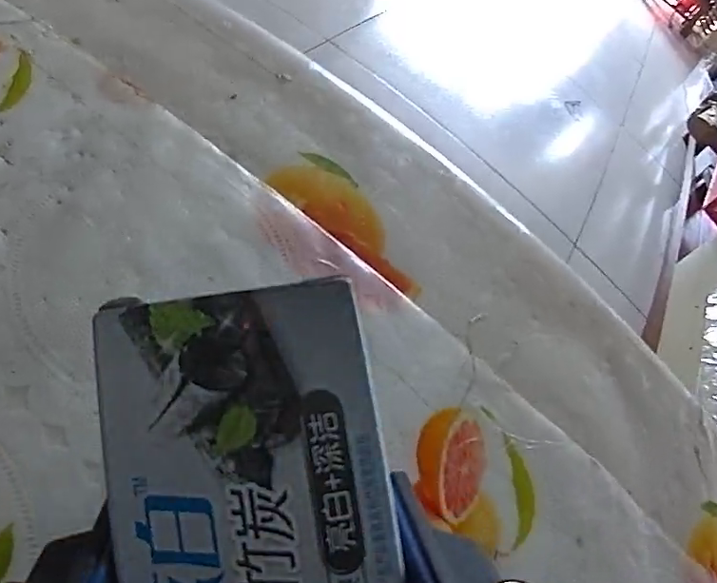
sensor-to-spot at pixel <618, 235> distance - 112 cm
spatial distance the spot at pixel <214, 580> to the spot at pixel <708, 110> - 179 cm
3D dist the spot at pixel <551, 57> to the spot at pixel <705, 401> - 113 cm
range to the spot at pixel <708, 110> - 141 cm
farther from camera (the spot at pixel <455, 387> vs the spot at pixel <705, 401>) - the spot at pixel <705, 401>
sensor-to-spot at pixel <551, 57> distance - 142 cm
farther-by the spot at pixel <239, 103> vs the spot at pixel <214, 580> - 15 cm
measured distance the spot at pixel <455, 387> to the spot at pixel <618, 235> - 106 cm
